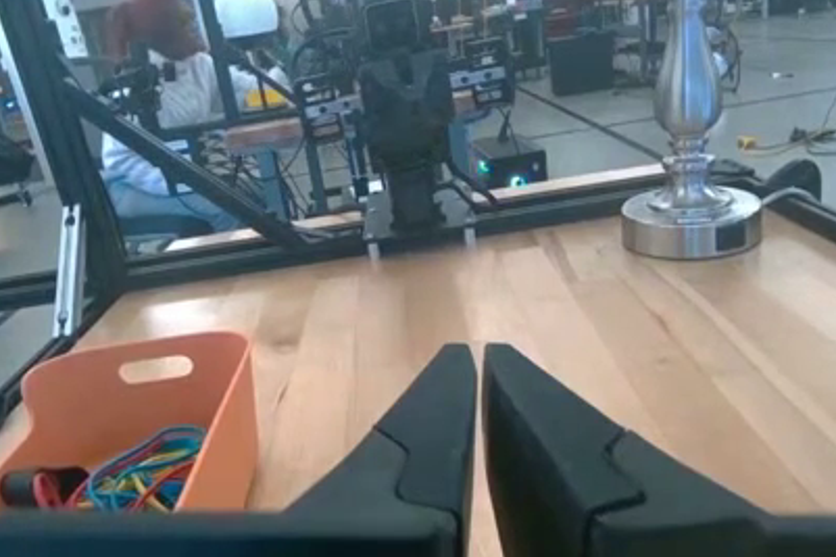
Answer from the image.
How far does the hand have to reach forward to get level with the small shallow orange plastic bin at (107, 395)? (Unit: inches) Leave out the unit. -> 10.3
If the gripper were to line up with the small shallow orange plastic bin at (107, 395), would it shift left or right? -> left
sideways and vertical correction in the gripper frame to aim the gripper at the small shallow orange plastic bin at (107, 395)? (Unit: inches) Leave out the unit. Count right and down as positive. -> -7.6, 6.0
